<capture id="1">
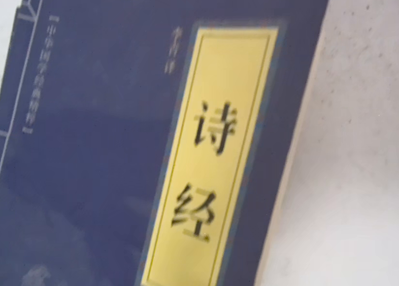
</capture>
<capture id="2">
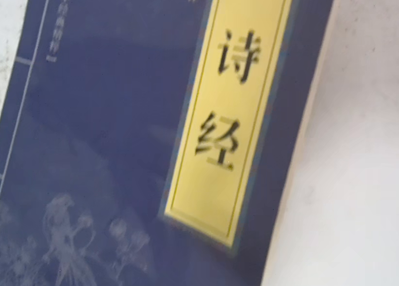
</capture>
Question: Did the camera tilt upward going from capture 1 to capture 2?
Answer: No.

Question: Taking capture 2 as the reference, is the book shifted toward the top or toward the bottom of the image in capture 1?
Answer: Toward the bottom.

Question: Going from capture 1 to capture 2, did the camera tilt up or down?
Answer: Down.

